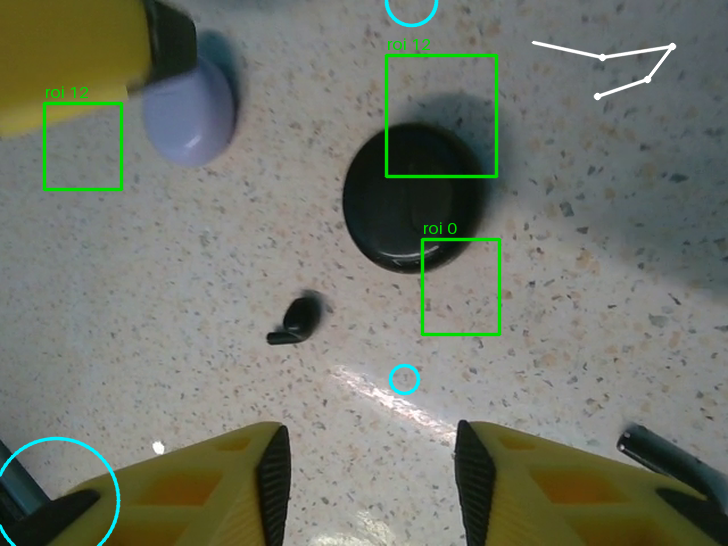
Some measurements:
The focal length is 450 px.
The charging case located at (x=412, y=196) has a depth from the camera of 138 mm.
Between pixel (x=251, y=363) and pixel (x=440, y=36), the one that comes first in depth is pixel (x=440, y=36).
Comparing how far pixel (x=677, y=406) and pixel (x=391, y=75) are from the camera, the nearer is pixel (x=677, y=406).
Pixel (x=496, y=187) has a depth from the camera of 143 mm.
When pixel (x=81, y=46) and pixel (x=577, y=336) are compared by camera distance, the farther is pixel (x=577, y=336).
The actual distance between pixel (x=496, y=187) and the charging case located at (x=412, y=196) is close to 28 mm.
